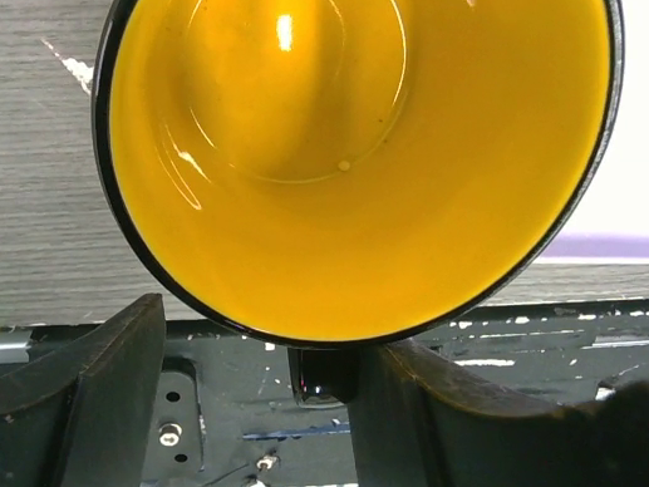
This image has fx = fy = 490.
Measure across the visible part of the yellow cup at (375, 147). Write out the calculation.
Physical size ~ 8.4 cm
Opposite edges: (96, 147), (603, 147)
Apparent size = 603 - 96 = 507 px
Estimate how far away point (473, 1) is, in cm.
9.9
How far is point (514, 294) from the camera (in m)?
0.21
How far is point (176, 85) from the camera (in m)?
0.13
